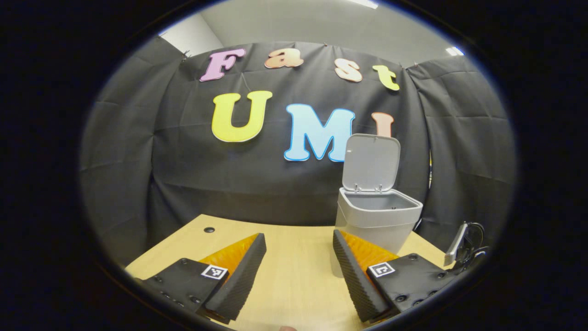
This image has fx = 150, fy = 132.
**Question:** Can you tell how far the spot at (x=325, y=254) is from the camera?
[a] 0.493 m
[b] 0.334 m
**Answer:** a

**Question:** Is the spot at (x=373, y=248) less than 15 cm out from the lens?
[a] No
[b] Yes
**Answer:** b

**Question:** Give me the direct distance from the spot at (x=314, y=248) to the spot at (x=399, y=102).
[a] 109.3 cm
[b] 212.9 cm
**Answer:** a

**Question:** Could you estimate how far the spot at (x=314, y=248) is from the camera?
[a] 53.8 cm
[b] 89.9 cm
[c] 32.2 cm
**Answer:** a

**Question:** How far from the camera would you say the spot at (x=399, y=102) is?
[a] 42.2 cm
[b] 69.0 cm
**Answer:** b

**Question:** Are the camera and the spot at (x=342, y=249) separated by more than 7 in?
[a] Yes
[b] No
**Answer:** b

